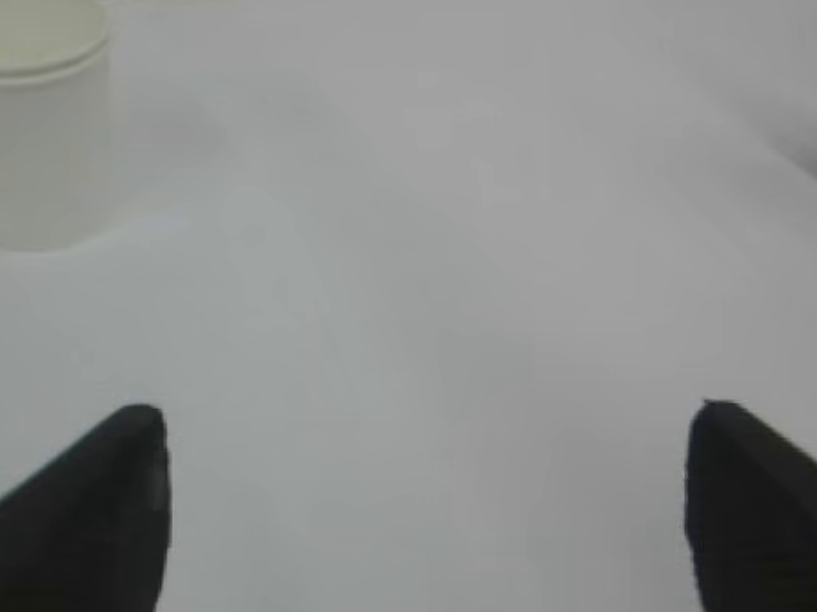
If the cup were slid straight up to the top edge of the photo, would it still be in the left half? Answer in JSON.
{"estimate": "yes"}

A gripper heading camera-left to come level with the cup halts here. Which error is this, stopped short or overshot? Answer in JSON.
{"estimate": "stopped short"}

